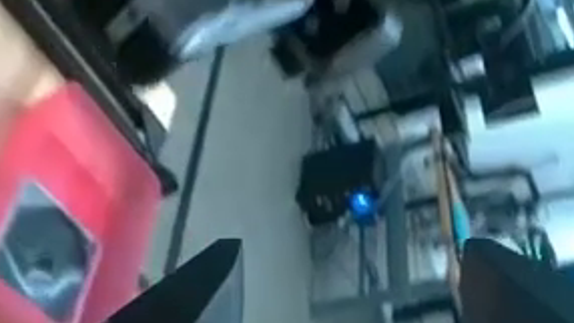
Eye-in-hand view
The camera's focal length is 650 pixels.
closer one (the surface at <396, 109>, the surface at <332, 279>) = The surface at <332, 279>
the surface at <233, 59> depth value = 12 feet
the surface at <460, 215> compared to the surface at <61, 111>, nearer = The surface at <61, 111>
